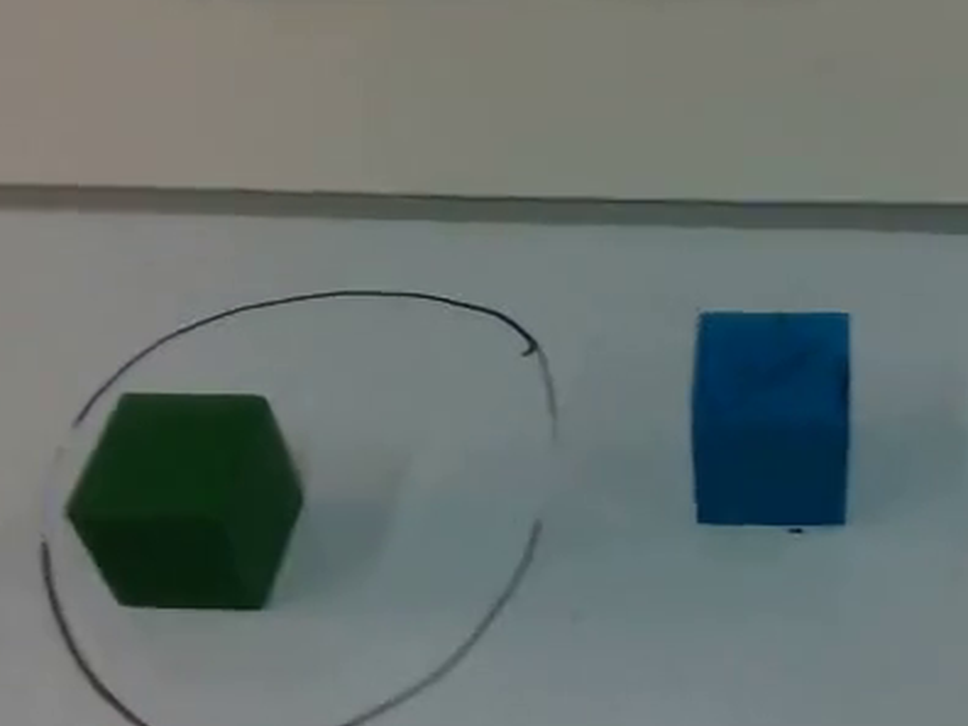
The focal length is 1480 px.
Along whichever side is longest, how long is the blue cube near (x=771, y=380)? 6.7 cm
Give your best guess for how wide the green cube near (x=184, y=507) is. 7.3 cm
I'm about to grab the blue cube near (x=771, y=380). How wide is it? 4.6 cm
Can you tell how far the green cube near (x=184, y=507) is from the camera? 44.2 cm
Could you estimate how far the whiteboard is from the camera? 43.3 cm
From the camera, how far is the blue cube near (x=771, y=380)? 45.2 cm
